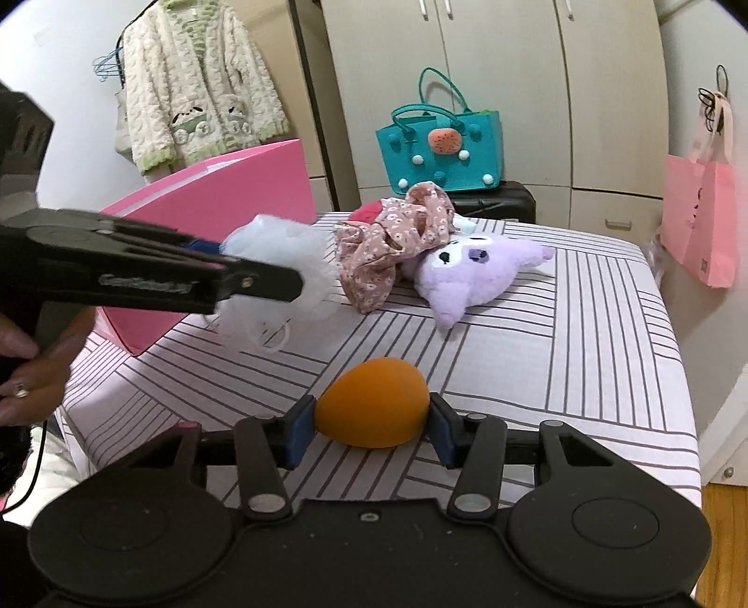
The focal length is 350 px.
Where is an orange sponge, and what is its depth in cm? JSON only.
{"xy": [377, 404], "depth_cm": 12.4}
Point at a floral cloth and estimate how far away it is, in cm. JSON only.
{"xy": [409, 227], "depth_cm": 21.1}
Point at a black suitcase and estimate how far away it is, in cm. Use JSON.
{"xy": [510, 201], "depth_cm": 78.5}
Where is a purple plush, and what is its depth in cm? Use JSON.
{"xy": [468, 271], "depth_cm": 20.8}
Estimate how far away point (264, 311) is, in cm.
18.0
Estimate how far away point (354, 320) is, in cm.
23.9
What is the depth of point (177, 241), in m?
0.18
